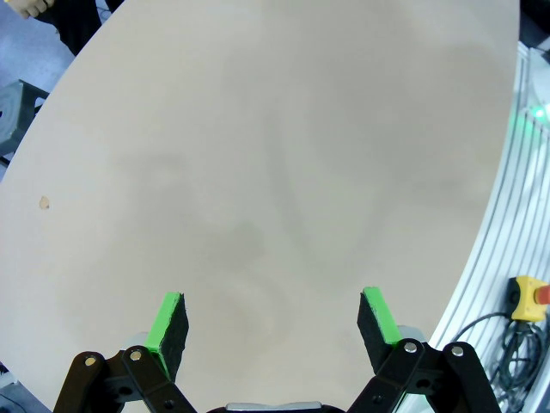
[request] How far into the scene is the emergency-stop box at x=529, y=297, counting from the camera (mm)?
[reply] 403
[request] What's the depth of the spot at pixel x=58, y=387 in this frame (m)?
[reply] 0.290
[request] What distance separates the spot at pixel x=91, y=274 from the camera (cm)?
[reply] 31.2
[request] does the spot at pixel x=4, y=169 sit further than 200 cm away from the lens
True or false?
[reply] False.
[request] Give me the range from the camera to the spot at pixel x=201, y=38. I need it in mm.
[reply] 353
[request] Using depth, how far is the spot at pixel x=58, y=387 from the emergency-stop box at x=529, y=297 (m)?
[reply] 0.746
